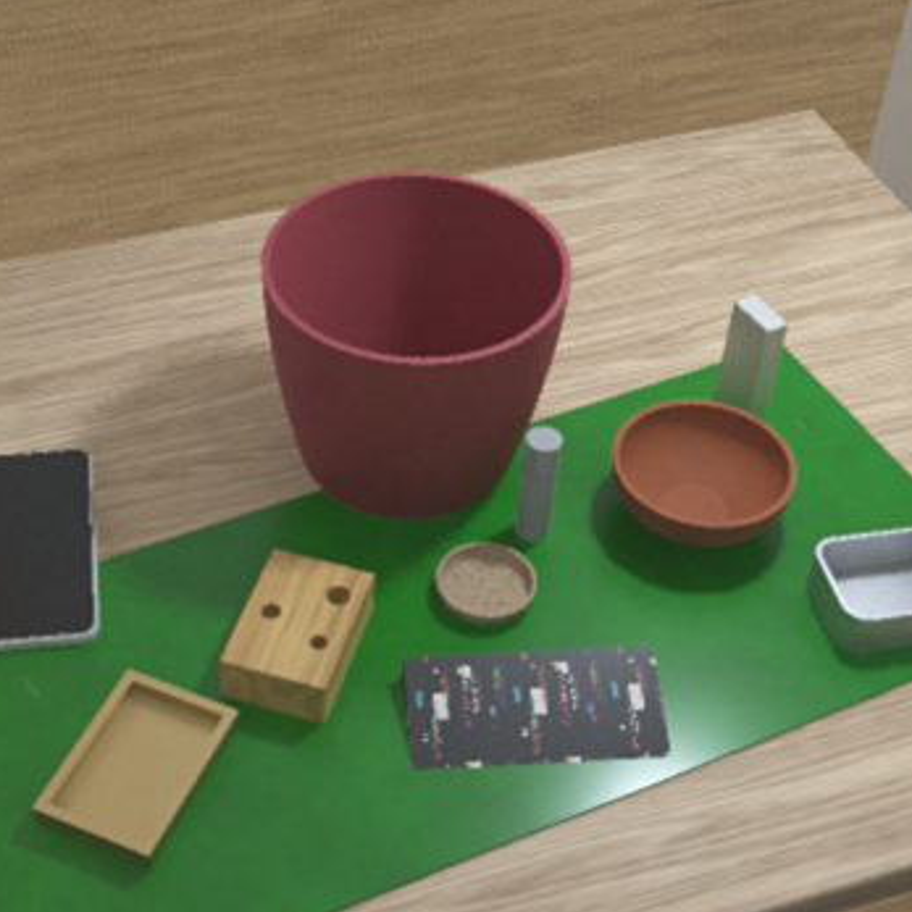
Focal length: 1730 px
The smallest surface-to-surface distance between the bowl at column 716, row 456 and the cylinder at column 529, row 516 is 38 mm.
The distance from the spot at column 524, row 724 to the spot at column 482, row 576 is 111 mm.
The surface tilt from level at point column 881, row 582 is 0°.
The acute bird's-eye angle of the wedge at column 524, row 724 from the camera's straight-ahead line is 80°.
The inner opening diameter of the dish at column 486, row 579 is 54 mm.
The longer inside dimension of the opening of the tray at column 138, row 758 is 89 mm.
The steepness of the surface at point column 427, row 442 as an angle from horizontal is 81°.
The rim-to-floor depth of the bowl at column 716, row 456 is 40 mm.
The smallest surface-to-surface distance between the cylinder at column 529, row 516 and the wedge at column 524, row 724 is 98 mm.
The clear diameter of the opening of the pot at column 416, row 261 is 171 mm.
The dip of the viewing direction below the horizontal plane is 44°.
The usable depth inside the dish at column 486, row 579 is 9 mm.
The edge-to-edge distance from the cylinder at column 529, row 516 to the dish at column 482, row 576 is 21 mm.
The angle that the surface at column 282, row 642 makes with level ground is 0°.
